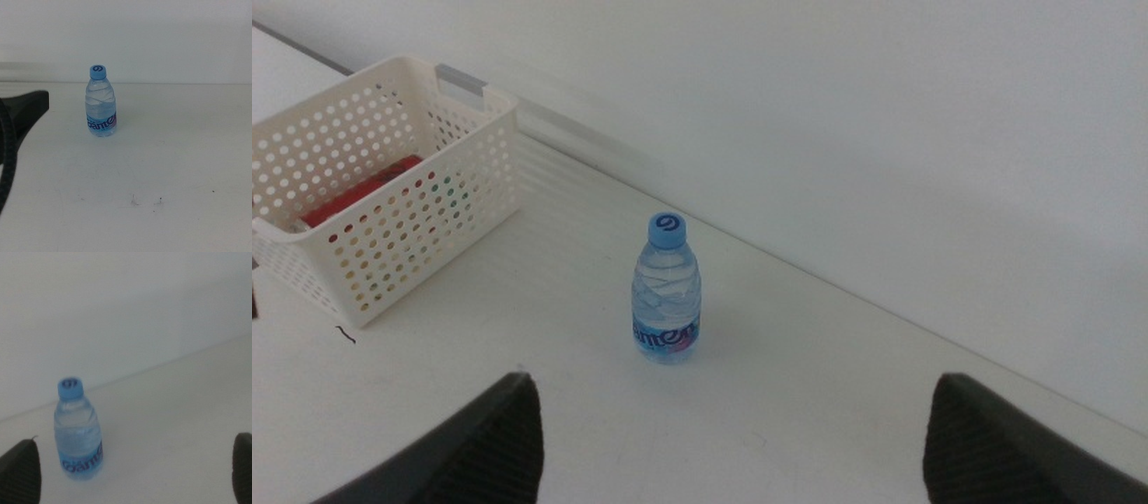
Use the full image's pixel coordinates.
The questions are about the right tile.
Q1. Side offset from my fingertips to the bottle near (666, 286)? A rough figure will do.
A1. Left: 35 mm

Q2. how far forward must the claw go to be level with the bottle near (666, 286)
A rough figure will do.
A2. 400 mm

